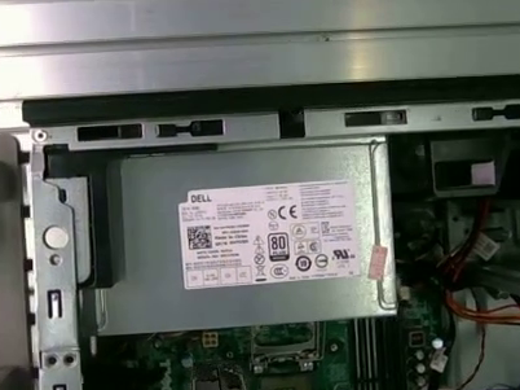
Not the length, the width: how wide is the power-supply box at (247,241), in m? 0.075 m
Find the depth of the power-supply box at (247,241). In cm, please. 22.1 cm
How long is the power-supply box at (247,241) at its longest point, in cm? 11.8 cm
